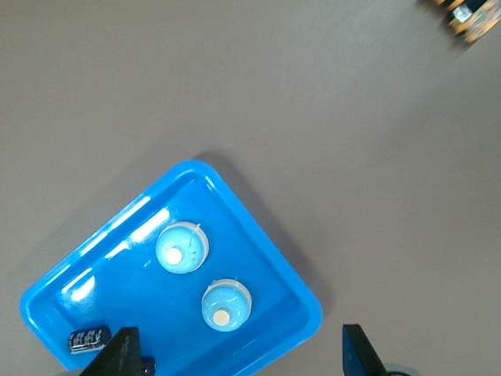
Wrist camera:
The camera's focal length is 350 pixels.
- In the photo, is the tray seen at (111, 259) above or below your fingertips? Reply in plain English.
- In the photo, the tray seen at (111, 259) is above the fingertips.
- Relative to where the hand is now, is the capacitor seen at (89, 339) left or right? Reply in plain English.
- To reach the capacitor seen at (89, 339), the hand has to go left.
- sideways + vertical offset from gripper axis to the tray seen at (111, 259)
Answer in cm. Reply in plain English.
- The in-plane displacement from the gripper axis to the tray seen at (111, 259) amounts to 18.6 centimeters left and 4.3 centimeters down.
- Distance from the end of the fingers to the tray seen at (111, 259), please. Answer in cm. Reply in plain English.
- From the end effector fingertips to the tray seen at (111, 259) it is 34.3 centimeters.
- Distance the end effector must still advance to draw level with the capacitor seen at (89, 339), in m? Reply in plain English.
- Looking down the gripper's axis, the fingertips are behind the capacitor seen at (89, 339) by 0.263 meters.
